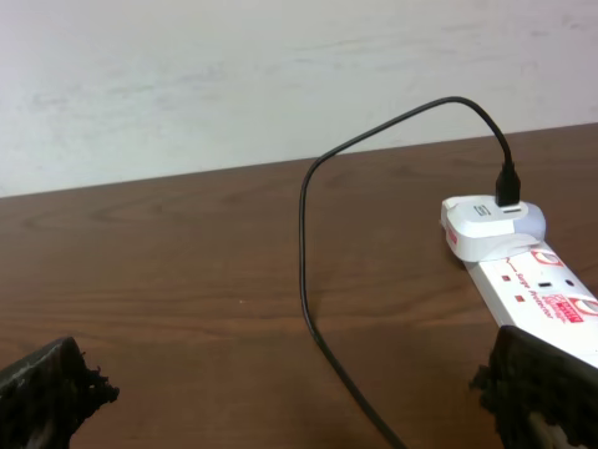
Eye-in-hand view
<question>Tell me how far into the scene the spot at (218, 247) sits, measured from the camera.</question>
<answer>451 millimetres</answer>
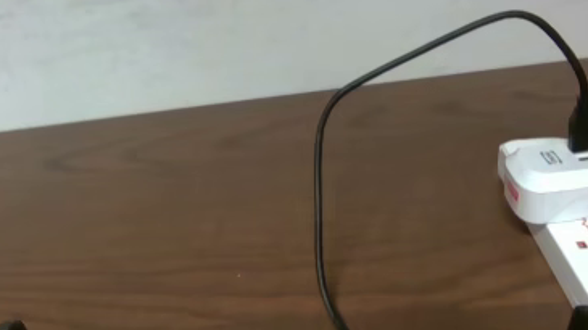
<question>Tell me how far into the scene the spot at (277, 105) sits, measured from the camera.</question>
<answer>616 millimetres</answer>
